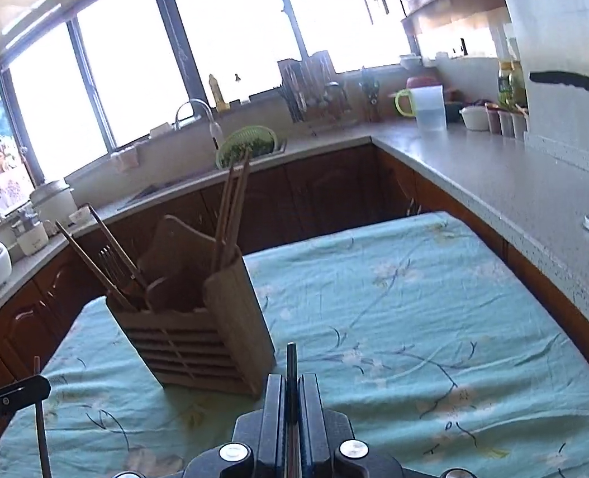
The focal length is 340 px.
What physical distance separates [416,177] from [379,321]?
0.547 m

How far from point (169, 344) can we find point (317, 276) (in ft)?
0.780

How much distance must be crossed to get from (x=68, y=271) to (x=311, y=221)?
1.137 m

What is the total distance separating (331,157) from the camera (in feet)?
4.300

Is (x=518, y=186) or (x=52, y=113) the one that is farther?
(x=52, y=113)

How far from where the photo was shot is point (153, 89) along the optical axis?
77.73 inches

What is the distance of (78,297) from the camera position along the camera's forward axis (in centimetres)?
137.9

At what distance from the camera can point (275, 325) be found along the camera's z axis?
405mm

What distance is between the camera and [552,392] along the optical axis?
0.675ft

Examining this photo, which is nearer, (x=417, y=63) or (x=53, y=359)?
(x=53, y=359)

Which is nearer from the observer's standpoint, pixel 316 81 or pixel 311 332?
pixel 311 332

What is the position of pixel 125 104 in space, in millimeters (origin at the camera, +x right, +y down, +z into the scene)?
(-1109, -949, 1992)

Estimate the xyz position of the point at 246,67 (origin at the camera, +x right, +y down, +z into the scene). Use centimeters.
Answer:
(-29.1, -109.5, 196.5)

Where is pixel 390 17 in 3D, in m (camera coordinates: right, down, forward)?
(0.489, -1.173, 1.465)

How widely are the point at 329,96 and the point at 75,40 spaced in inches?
70.01

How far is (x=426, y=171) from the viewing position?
0.695 metres

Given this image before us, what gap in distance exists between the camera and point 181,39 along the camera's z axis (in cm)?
185.6

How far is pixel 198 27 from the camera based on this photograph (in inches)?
72.44

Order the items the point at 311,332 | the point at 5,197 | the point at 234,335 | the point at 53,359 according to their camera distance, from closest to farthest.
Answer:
the point at 234,335 → the point at 311,332 → the point at 53,359 → the point at 5,197

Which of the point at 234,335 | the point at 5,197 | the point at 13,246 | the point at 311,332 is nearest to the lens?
the point at 234,335

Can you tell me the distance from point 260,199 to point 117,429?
1196mm

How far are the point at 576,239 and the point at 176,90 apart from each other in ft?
7.306

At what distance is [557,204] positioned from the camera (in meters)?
0.389
